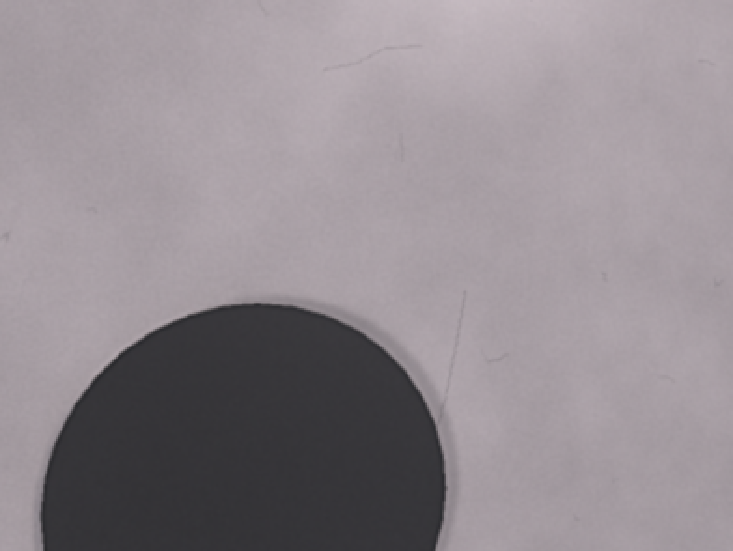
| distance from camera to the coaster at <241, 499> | 10 inches. |
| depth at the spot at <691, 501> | 12 inches. |
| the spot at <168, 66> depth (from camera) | 10 inches. |
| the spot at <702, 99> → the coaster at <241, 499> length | 7 inches. |
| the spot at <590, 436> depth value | 11 inches. |
